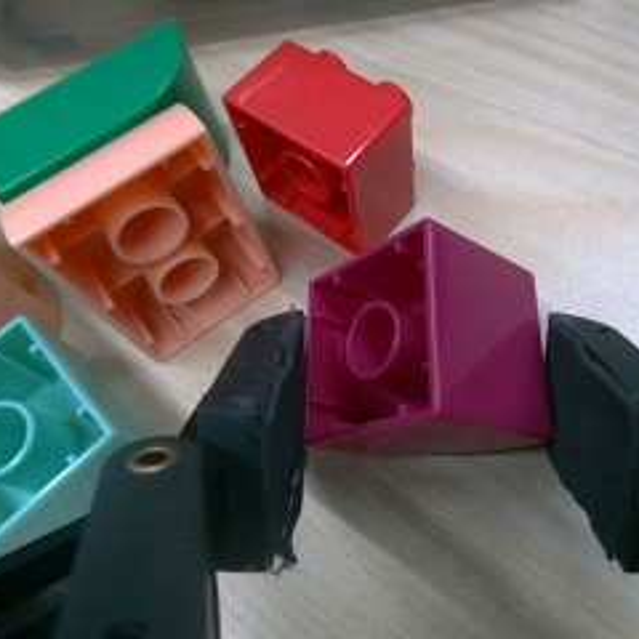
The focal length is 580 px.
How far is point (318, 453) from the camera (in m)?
0.112
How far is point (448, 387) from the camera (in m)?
0.074
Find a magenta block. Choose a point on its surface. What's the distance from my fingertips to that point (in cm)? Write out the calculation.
Where the fingertips would meet: pixel (423, 353), depth ≈ 11.2 cm
Magenta block: pixel (445, 358), depth ≈ 7.5 cm
Forward = object depth - fingertip depth = 7.5 - 11.2 = -3.7 cm
Right of the fingertips ≈ 0.0 cm
Down from the fingertips ≈ -0.1 cm
Distance = √(forward² + right² + down²) = √((-3.7)² + 0.0² + (-0.1)²) = 3.7 cm
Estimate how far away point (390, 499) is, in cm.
10.7
